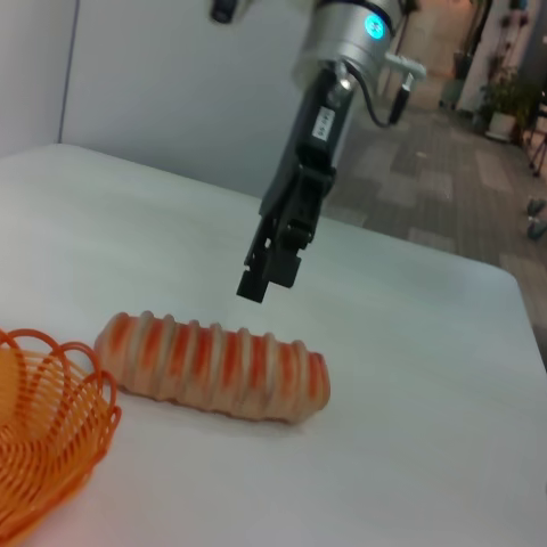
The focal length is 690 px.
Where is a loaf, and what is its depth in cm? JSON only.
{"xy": [239, 375], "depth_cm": 42.4}
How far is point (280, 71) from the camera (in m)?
0.907
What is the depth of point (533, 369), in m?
0.606
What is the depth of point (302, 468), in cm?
41.9
